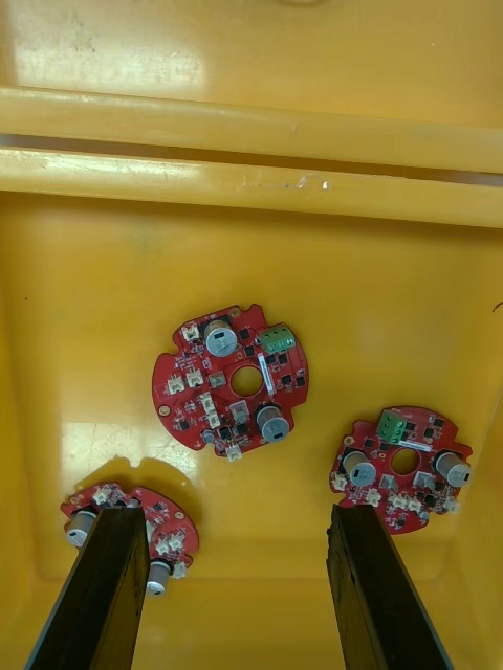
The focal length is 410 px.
depth at the yellow bin at pixel 367,283 - 23.1 centimetres
the spot at 399,331 distance to camera - 24.2 centimetres
camera-to-spot at 100,507 distance - 26.5 centimetres
camera depth of the spot at 163,146 - 14.4 centimetres
camera-to-spot at 450,490 distance - 26.8 centimetres
